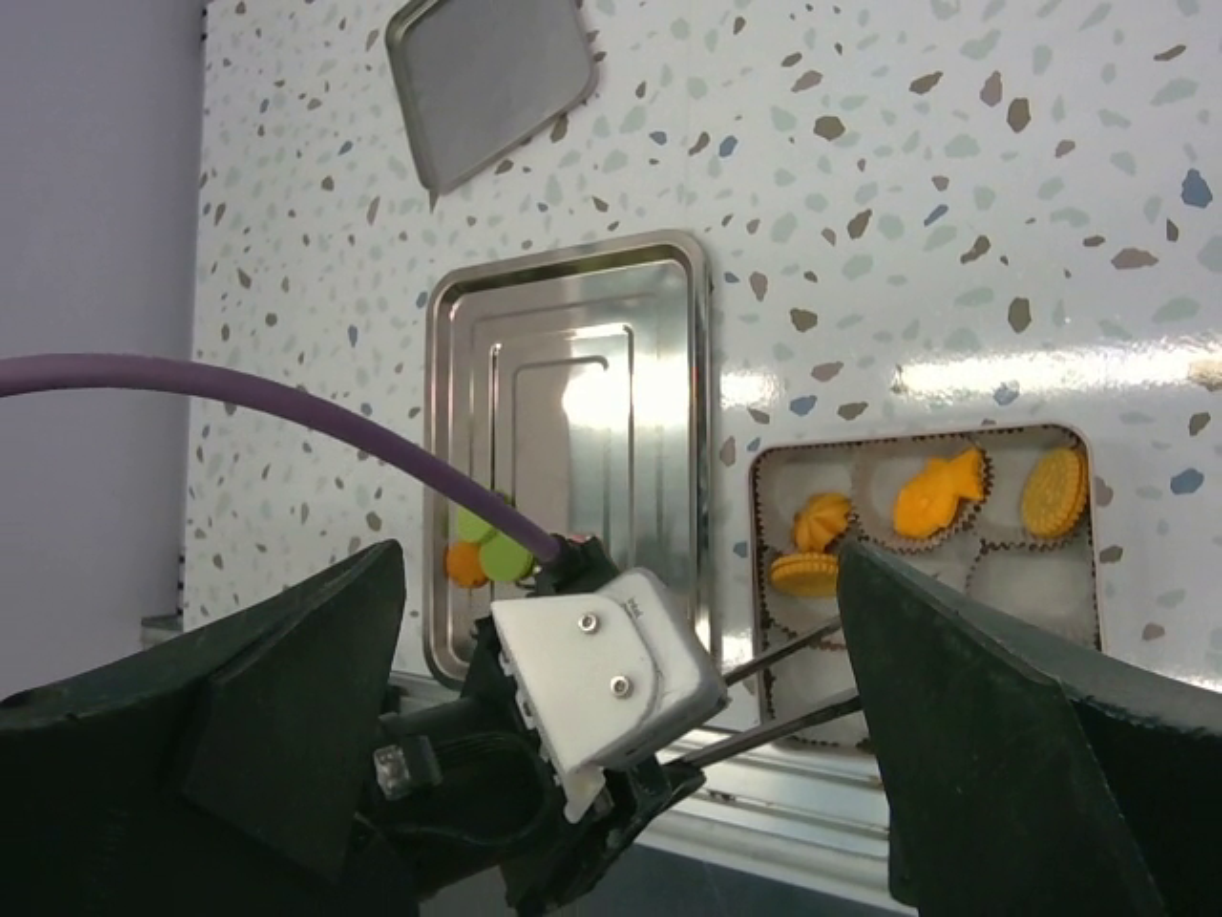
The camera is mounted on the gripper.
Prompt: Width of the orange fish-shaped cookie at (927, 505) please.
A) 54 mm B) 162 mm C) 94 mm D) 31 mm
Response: D

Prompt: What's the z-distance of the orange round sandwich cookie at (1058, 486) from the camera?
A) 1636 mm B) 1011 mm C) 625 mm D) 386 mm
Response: D

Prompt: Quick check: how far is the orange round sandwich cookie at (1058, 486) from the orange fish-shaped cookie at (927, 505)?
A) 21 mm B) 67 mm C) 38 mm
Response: B

